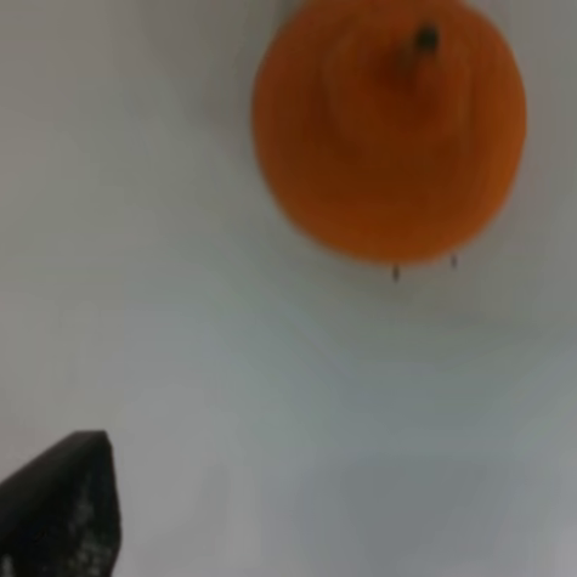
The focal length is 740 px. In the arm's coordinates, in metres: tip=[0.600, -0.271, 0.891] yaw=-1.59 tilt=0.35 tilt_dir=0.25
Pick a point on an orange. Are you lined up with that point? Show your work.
Orange: pixel (389, 126)
Spot straight below the gripper: (392, 351)
Offset right in the image ≈ -0.001 m
Offset up in the image ≈ 0.075 m
Image right, in the arm's axes = (cos(yaw), sin(yaw)) = (cos(-1.59), sin(-1.59)) = (-0.019, -1.000)
Image up, in the arm's axes = (-sin(yaw), cos(yaw)) = (1.000, -0.019)
Move = offset right * image right + offset up * image up = -0.001 * (-0.019, -1.000) + 0.075 * (1.000, -0.019) = (0.075, 0.000) m
New position = tip + move = (0.600, -0.271) + (0.075, 0.000) = (0.675, -0.271) m
Length of the move = sqrt(0.075^2 + 0.000^2) = 0.075 m
Lined up (within 0.02 m)? 0.075 >= 0.02, so no
